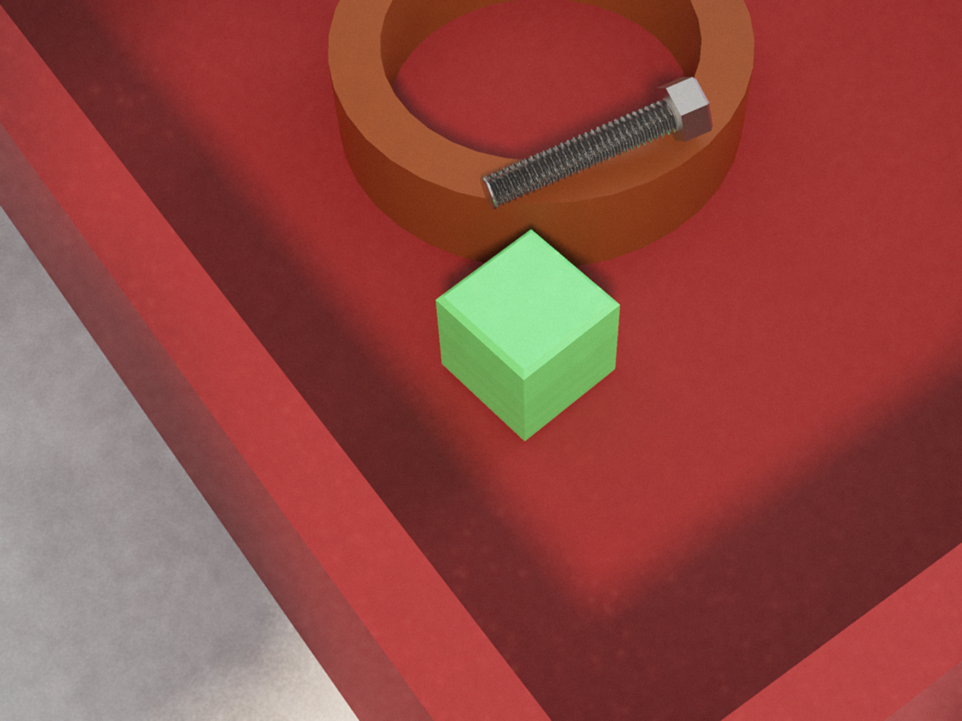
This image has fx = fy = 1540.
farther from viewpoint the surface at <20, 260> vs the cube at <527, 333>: the surface at <20, 260>
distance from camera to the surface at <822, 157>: 37.4 cm
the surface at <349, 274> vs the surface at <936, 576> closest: the surface at <936, 576>
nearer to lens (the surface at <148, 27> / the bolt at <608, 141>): the bolt at <608, 141>
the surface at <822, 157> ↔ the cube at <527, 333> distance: 10.3 cm
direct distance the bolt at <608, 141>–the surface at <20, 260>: 14.3 cm
